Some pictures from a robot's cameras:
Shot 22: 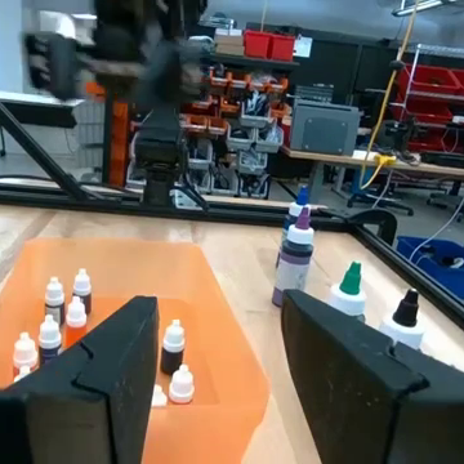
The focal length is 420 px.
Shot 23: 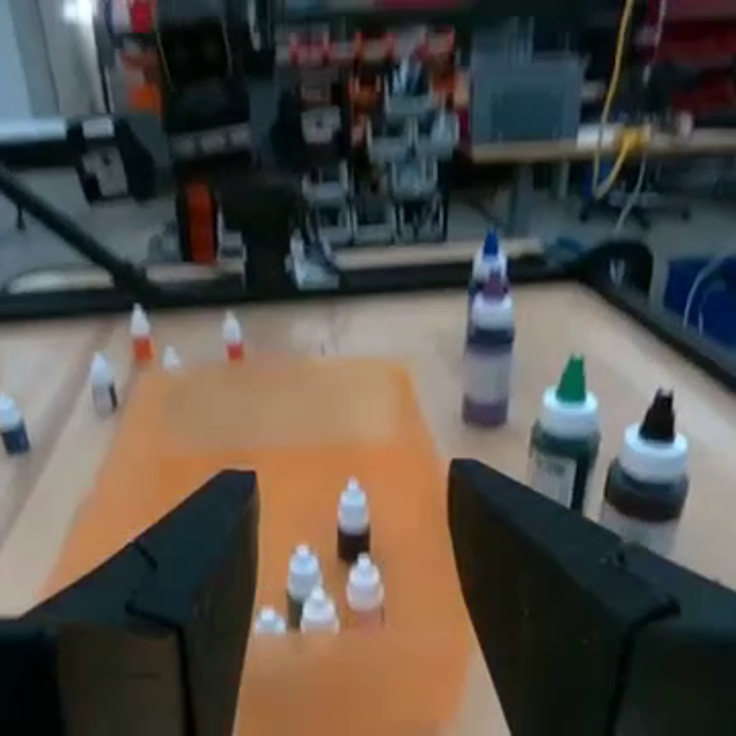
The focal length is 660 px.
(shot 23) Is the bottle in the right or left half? right
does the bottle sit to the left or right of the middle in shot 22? right
